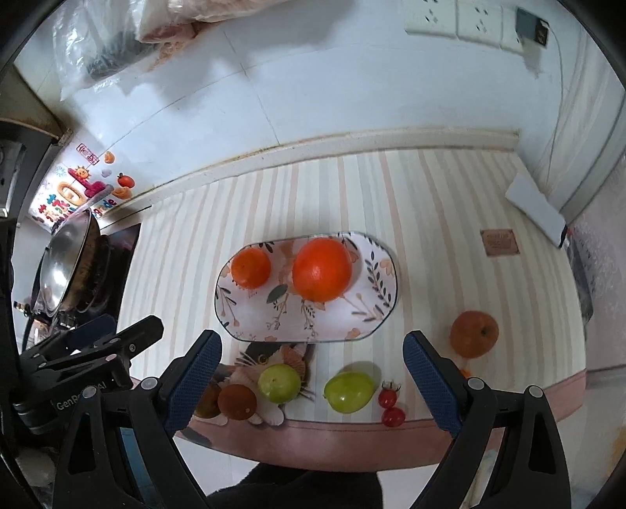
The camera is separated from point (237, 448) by 11.3 in.
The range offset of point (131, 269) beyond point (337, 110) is 5.0 in.
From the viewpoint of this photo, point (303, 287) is 11.8 in away.
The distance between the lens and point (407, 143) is 16.5 in.
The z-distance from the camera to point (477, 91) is 10.9 in.
